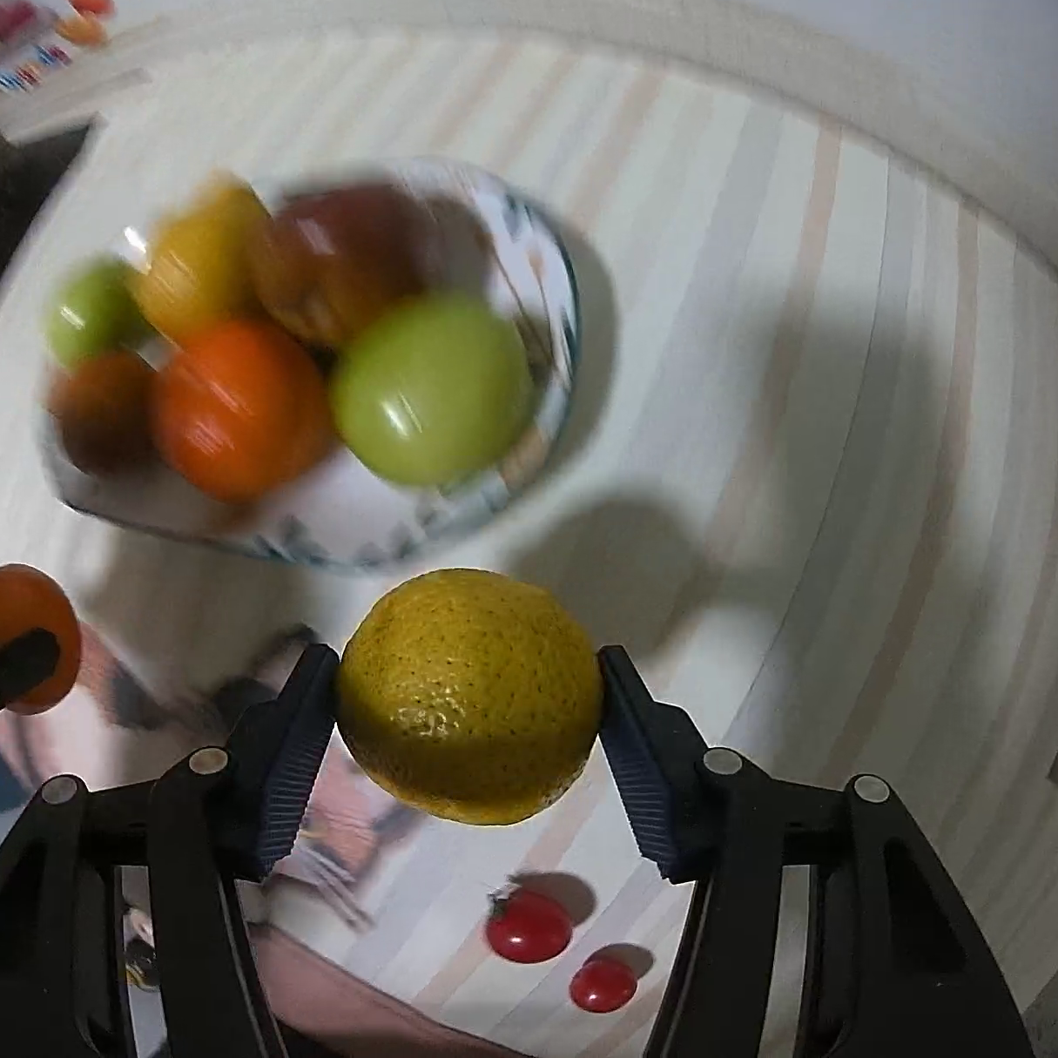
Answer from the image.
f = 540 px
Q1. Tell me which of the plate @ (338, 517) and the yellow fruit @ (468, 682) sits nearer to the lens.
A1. the yellow fruit

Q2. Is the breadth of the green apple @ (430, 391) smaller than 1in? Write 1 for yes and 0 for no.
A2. 0

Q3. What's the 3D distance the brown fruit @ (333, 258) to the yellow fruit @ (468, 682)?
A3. about 4.7in

